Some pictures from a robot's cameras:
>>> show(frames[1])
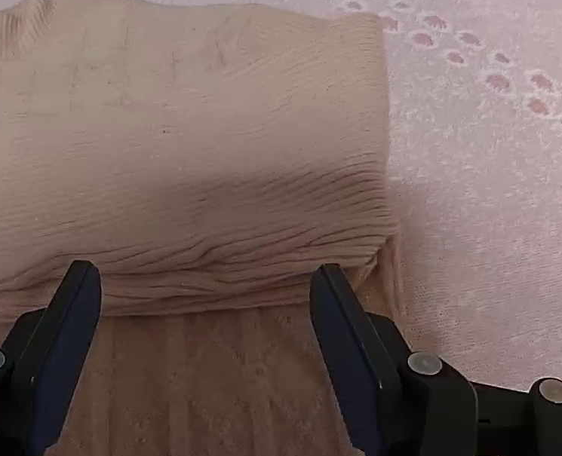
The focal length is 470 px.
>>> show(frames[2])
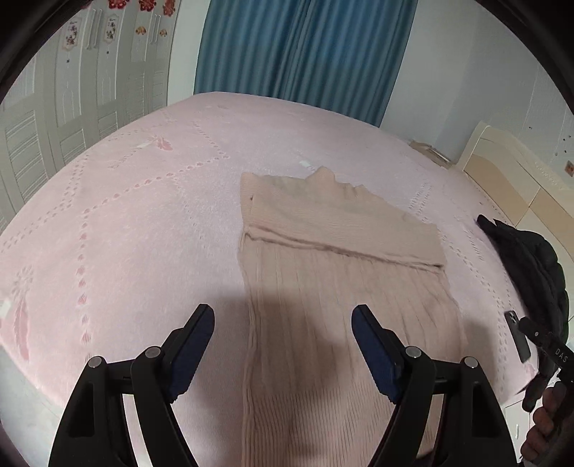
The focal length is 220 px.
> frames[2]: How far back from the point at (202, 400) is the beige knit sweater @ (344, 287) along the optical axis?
10.1 cm.
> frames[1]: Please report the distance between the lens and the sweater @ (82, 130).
18.1 cm.
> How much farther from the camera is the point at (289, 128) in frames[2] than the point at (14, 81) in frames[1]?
48.9 cm.
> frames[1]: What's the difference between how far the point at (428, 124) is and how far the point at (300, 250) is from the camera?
5.4 cm.
